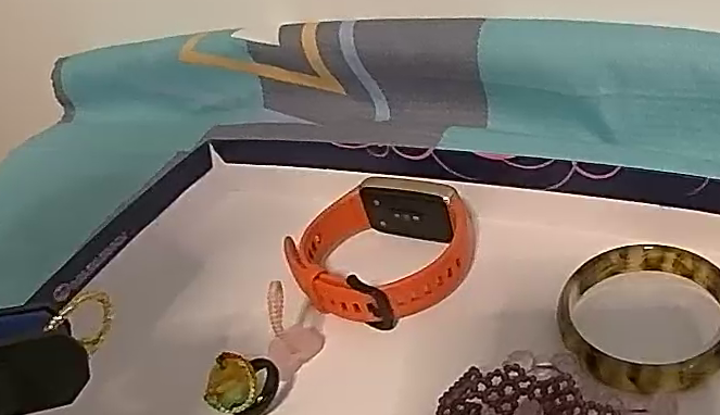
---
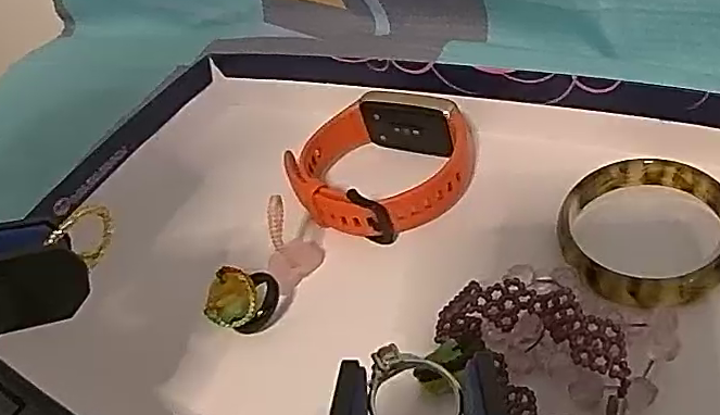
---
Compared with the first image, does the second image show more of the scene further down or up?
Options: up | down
down

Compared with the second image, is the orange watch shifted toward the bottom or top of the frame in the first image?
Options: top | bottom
bottom

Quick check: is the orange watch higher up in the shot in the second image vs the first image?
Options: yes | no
yes

